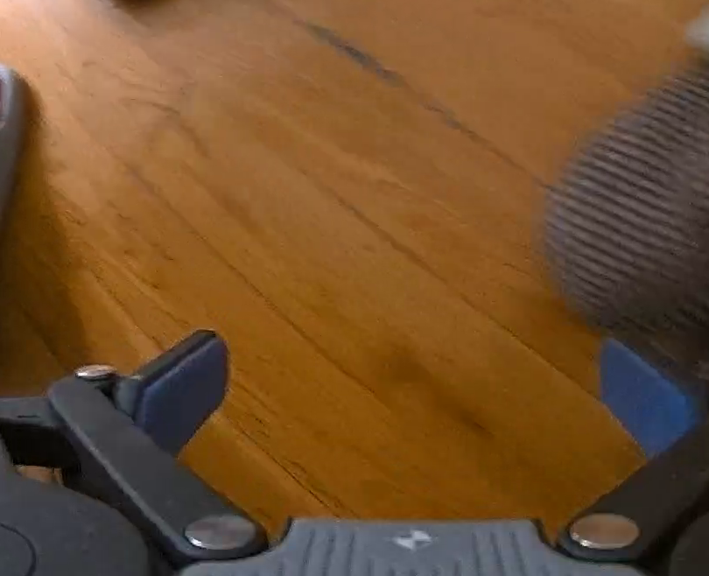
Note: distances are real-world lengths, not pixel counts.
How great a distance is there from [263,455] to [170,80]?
21.5 cm

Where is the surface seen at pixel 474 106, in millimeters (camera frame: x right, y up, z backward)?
(55, 83, -285)

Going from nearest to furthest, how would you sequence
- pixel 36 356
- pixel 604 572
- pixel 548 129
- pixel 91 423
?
pixel 604 572
pixel 91 423
pixel 548 129
pixel 36 356

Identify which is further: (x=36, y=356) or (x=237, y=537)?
(x=36, y=356)

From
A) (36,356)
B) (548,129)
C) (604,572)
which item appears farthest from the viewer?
(36,356)

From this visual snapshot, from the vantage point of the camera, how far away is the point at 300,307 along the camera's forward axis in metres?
0.318

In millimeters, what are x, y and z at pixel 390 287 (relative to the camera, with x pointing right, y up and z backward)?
(17, 0, -300)

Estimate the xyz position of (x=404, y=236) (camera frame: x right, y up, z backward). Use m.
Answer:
(0.023, 0.024, -0.297)

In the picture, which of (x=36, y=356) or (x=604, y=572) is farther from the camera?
(x=36, y=356)

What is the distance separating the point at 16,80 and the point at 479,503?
39.8 centimetres

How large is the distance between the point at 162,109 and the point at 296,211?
0.109m

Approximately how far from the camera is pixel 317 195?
0.314 meters

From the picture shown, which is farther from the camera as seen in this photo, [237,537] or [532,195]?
[532,195]

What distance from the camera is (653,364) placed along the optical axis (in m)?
0.108

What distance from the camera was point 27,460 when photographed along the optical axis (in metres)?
0.084

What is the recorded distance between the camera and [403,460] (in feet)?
0.986

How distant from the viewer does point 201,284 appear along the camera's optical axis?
340 millimetres

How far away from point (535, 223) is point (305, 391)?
0.137 m

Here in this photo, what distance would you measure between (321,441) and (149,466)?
246 mm

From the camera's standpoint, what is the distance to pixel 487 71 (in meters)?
0.284

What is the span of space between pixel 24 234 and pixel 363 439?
0.267m

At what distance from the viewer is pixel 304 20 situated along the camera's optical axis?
12.58 inches

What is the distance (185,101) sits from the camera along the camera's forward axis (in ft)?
1.134
